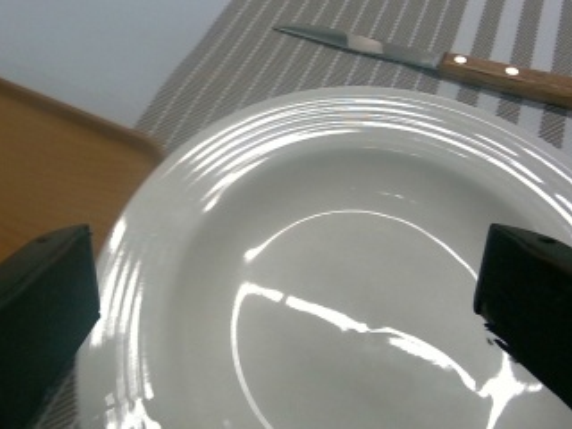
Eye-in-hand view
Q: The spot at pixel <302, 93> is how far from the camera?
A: Close to 18.5 cm.
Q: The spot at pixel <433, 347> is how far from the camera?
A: Close to 16.1 cm.
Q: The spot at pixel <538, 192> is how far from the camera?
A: Close to 16.7 cm.
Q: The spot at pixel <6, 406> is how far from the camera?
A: Close to 5.6 cm.
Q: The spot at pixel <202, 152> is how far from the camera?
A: Close to 17.0 cm.
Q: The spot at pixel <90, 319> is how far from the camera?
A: Close to 8.2 cm.
